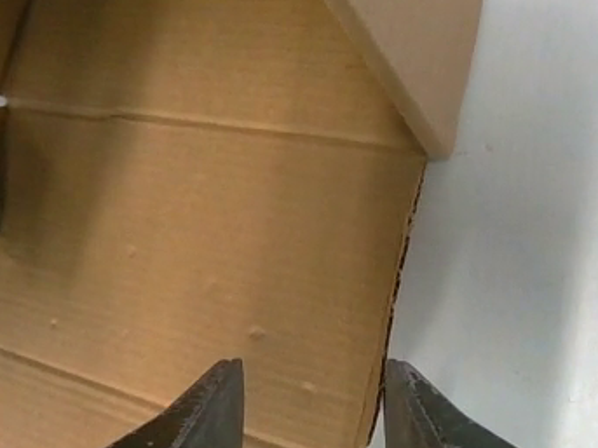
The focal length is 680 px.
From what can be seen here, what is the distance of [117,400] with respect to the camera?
22.6cm

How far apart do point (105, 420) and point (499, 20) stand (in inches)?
6.93

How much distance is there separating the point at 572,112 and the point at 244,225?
0.10 meters

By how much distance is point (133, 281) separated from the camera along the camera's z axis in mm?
231

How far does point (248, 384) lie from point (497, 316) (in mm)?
77

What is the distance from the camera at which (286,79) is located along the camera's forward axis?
0.721 feet

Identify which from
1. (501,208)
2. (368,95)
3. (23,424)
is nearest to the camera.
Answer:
(501,208)

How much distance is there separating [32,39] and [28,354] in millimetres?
121

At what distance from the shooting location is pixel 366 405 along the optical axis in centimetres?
18.8

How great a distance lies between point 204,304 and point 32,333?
7.5 centimetres

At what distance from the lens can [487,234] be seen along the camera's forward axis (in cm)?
18.6

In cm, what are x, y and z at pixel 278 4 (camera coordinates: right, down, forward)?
(-0.7, -7.0, 22.7)

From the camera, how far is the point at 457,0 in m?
0.18

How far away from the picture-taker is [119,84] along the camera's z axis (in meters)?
0.25

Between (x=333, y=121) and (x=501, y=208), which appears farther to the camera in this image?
(x=333, y=121)

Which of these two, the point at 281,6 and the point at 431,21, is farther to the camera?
the point at 281,6

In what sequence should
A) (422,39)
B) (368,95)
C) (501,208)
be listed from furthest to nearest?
1. (368,95)
2. (501,208)
3. (422,39)

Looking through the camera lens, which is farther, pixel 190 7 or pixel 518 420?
pixel 190 7

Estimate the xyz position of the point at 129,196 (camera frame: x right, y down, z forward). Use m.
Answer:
(-0.058, -0.009, 0.239)

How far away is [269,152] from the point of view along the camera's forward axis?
0.712ft

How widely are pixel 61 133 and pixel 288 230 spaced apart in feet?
0.34

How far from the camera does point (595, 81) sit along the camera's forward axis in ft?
0.60

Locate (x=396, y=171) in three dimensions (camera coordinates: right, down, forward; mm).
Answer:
(28, -15, 198)
